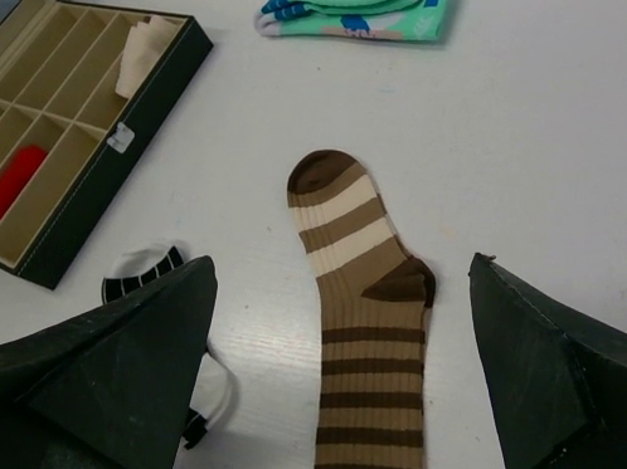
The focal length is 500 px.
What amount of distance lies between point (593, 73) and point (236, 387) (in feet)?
1.370

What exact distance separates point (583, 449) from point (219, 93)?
0.561 m

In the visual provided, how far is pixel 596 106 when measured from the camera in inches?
16.02

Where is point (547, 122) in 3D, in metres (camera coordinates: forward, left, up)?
(0.417, -0.207, 0.099)

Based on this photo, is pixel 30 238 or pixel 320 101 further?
pixel 30 238

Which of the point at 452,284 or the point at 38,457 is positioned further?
the point at 452,284

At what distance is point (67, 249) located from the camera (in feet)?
1.745

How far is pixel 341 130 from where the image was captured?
1.614ft

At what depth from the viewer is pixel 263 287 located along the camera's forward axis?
44.9cm

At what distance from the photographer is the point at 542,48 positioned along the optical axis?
450 mm

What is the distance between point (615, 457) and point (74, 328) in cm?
9.1

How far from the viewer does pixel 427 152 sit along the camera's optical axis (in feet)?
1.466

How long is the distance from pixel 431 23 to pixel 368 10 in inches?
2.95

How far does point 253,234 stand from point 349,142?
0.128 meters

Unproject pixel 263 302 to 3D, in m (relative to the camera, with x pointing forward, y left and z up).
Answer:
(0.442, 0.043, -0.059)

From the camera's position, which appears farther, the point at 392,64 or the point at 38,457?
the point at 392,64

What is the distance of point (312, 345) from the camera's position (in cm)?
41.0

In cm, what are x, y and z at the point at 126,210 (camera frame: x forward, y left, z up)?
(54.7, 19.9, 2.6)

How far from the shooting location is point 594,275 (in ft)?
1.157

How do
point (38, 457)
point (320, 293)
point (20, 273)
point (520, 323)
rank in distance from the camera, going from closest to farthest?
point (38, 457) → point (520, 323) → point (320, 293) → point (20, 273)

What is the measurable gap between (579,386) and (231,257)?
41.9cm

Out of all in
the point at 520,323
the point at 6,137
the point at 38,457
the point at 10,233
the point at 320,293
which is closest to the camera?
the point at 38,457

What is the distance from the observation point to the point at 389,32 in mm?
504
